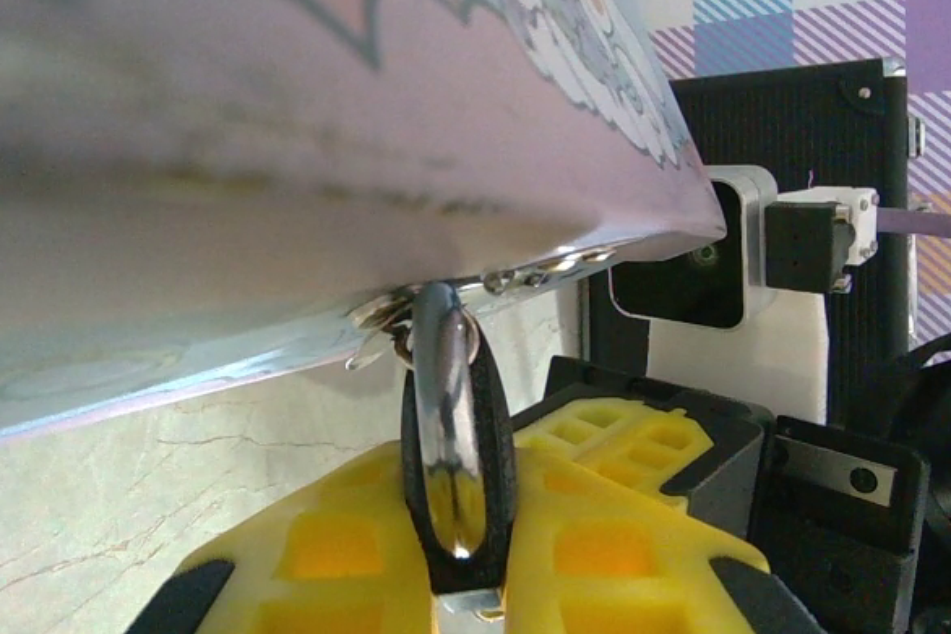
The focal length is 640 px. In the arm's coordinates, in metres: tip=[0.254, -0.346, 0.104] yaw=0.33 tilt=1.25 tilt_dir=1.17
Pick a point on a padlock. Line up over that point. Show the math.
Padlock: at (447, 417)
Going straight down, the gripper lands at: (86, 473)
Error right in the image: about -0.027 m, ignoring height (the point only appears right of the landing spot because of the viewpoint)
Error up in the image: about 0.007 m
Image right, in the arm's axes = (cos(yaw), sin(yaw)) = (cos(0.33), sin(0.33)) = (0.946, 0.324)
Image up, in the arm's axes = (-sin(yaw), cos(yaw)) = (-0.324, 0.946)
Move = error right * image right + error up * image up = -0.027 * (0.946, 0.324) + 0.007 * (-0.324, 0.946) = (-0.028, -0.002) m
Target = tip + move = (0.254, -0.346) + (-0.028, -0.002) = (0.226, -0.348) m
Length of the move = sqrt((-0.028)^2 + (-0.002)^2) = 0.028 m
Lined up already (within 0.02 m)? 0.028 >= 0.02, so no
